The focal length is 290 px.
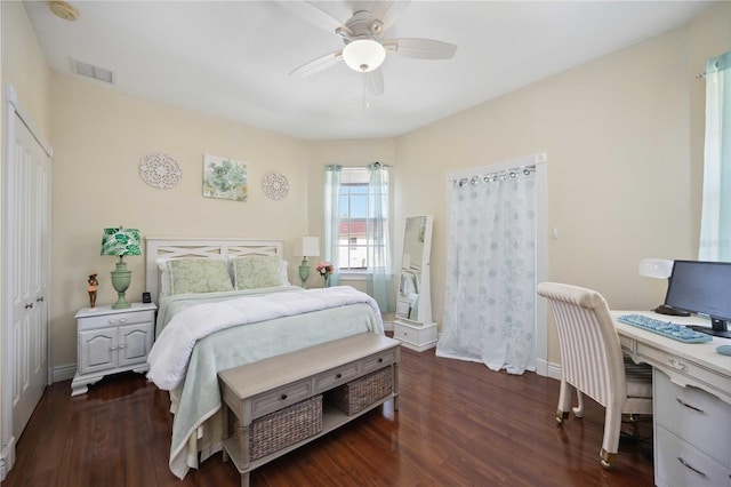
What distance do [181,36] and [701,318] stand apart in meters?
4.18

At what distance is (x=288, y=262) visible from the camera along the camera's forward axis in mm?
4301

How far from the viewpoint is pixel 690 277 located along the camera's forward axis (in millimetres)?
1780

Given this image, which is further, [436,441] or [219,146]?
[219,146]

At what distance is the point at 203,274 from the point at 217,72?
77.0 inches

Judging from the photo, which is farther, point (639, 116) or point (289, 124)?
point (289, 124)

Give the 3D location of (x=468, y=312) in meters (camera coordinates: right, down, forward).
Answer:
(1.18, 0.79, 3.36)

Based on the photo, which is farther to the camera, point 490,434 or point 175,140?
point 175,140

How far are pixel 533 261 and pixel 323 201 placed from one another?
287 centimetres

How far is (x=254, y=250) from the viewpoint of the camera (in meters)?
3.90

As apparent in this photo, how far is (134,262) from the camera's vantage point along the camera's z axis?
3.13 metres

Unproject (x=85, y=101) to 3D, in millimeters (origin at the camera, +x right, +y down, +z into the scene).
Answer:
(-2750, -1395, 2889)

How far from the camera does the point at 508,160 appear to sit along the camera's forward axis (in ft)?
10.2

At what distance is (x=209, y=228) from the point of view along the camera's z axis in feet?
11.9

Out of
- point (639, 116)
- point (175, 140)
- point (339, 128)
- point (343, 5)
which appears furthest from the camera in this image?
point (339, 128)

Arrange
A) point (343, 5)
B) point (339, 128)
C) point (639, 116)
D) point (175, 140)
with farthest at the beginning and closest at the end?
point (339, 128), point (175, 140), point (639, 116), point (343, 5)

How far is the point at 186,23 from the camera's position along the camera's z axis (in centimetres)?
208

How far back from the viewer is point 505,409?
7.47ft

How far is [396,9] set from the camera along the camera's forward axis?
1643mm

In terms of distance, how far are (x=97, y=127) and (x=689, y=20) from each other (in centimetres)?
506

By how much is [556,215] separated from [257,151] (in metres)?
3.65

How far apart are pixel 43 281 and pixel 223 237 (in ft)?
5.18

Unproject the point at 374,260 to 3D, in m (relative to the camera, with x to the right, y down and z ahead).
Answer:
(0.12, 0.24, 4.30)
